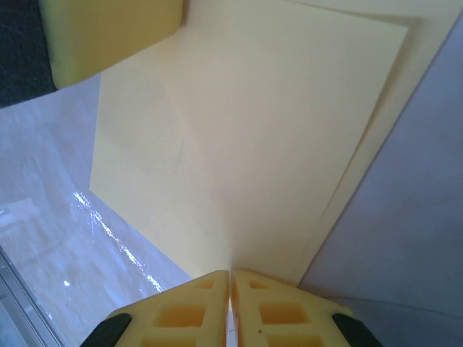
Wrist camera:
What is the depth gap between the gripper fingertips and the paper at (232, 124), along the approach direction only in cm? Just the number. Answer: 0.9
up or down, end-effector frame, gripper line to the paper at (232, 124), how far
I need it in cm. Just the number. Use signs: + is up. Answer: +5.1
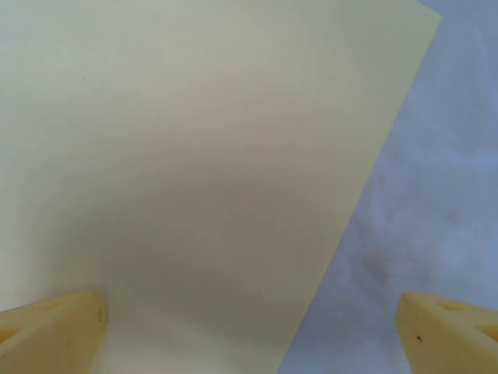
What is the depth gap between the gripper fingertips and the paper at (191, 144), along the approach direction only in cm? Just the number. Answer: 2.1
up or down, end-effector frame, gripper line to the paper at (191, 144), how far
I need it in cm. Just the number. Positive means up. Answer: +4.4
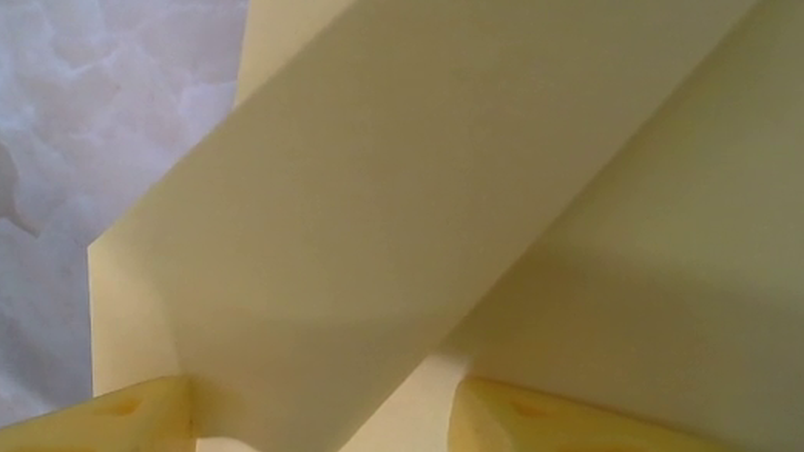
up or down, end-effector frame, gripper line to the paper at (327, 235), how far
I need it in cm. Just the number. Count up as positive. Answer: +3.1
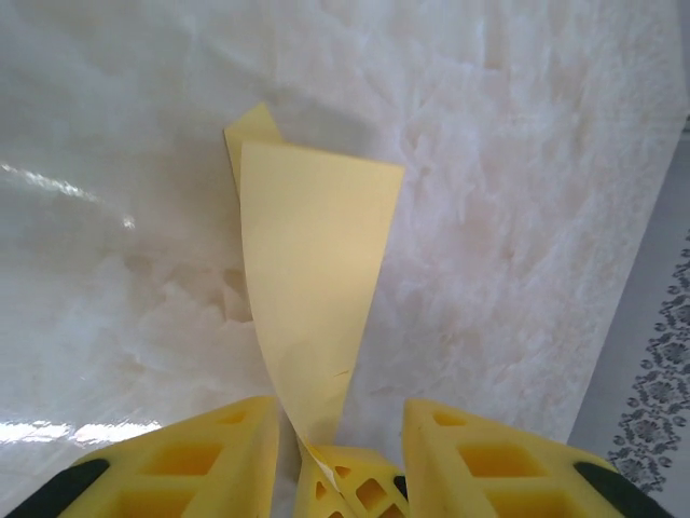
up or down, end-effector frame, gripper line to the yellow paper at (257, 124), how far
I need it in cm. Just the number. Use signs: + is up. Answer: +4.9
